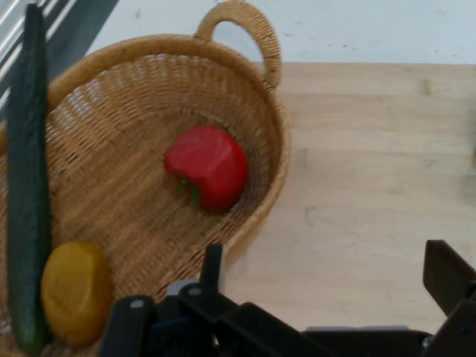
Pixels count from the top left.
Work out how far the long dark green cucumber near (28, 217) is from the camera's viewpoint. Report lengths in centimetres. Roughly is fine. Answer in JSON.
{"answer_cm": 41}
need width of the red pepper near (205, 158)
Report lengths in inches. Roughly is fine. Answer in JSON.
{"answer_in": 3}
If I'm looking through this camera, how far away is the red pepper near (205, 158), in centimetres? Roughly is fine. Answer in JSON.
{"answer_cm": 41}
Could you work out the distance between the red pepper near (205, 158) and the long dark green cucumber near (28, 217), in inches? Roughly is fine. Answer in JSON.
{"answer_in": 7}
